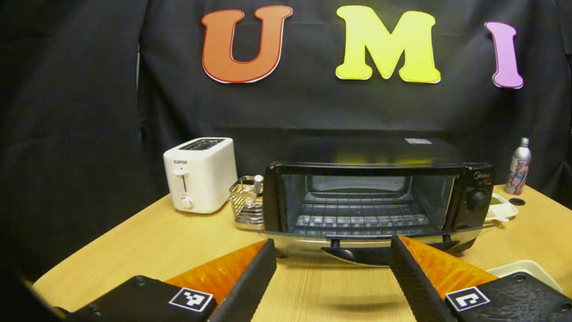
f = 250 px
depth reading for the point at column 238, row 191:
474mm.
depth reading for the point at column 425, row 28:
546mm.
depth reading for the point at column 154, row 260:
342mm.
